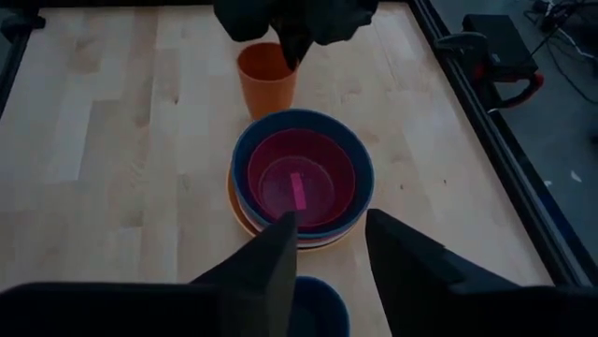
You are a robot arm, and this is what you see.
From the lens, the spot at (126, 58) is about 52 cm away.
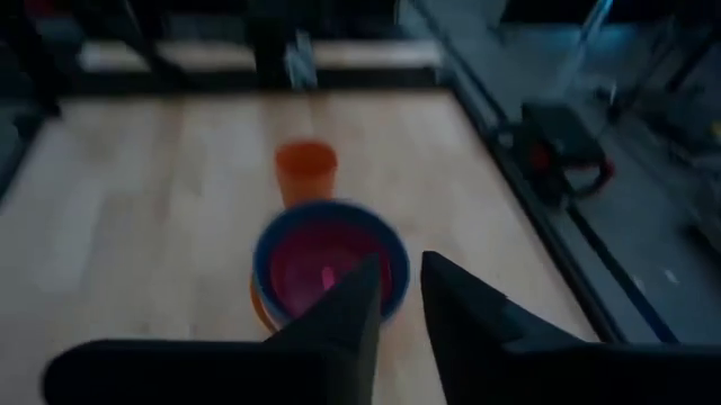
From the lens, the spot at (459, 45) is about 311 cm away.
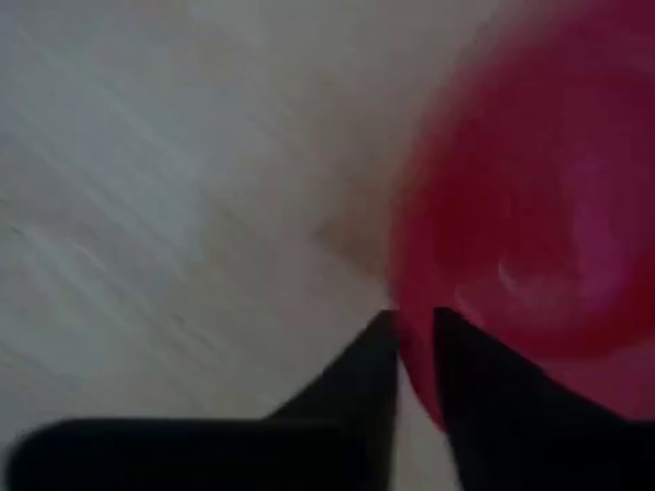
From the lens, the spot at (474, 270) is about 12 cm away.
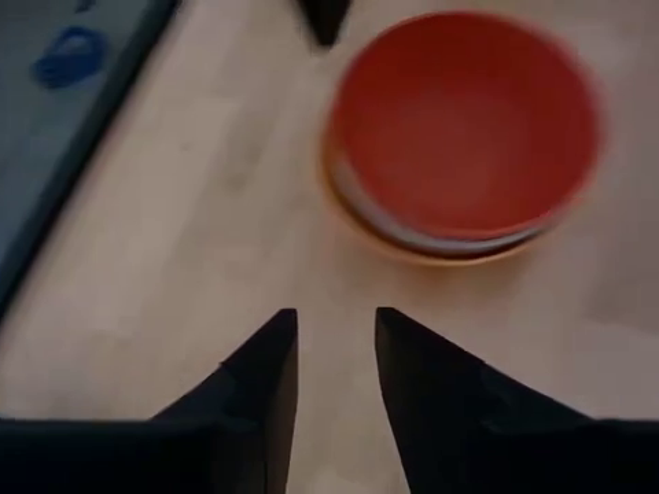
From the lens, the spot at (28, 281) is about 38 cm away.
